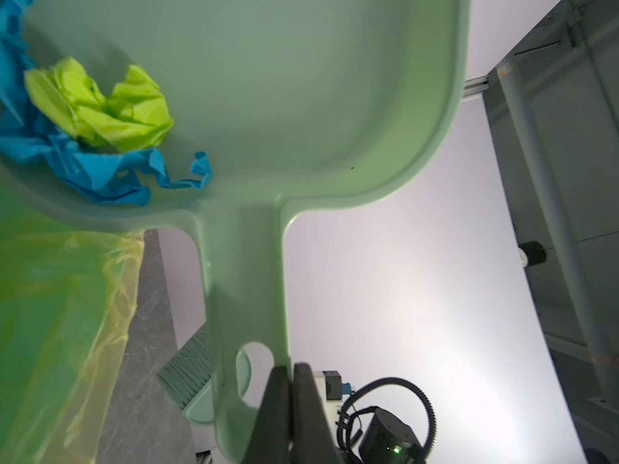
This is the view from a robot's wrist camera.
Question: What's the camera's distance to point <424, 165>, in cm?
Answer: Around 9.5cm

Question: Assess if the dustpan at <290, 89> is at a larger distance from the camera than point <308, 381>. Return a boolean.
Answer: True

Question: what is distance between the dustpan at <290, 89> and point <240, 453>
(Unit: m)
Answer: Around 0.109m

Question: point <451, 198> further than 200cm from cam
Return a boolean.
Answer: False

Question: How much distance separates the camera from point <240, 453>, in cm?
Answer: Around 6.1cm

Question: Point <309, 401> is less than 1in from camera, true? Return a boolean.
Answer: False

